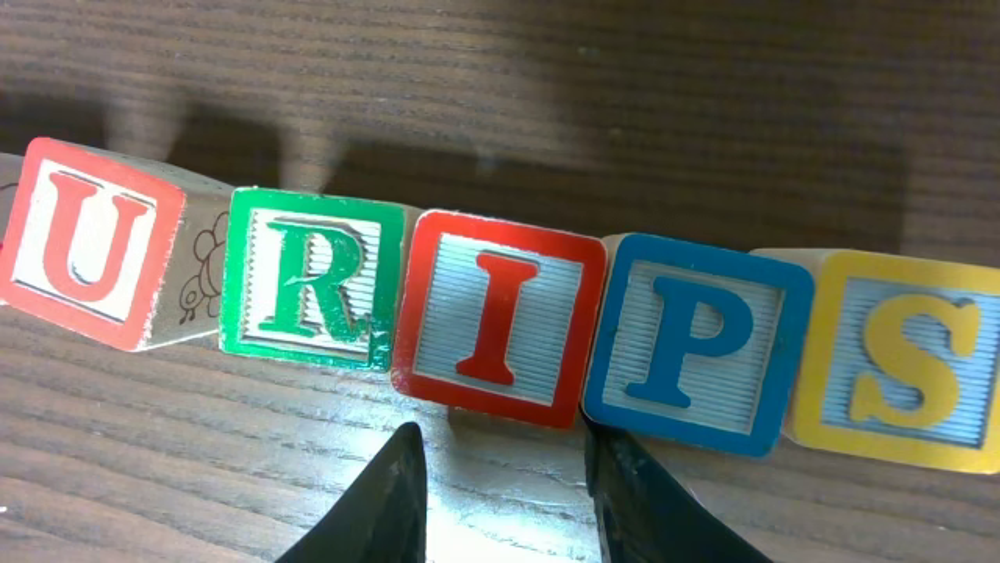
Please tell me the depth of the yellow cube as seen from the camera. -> ~7.3 cm.
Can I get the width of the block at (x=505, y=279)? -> ~3.0 cm.
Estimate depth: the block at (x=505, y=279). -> ~7.8 cm.
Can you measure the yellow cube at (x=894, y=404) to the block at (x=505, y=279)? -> ~6.0 cm.
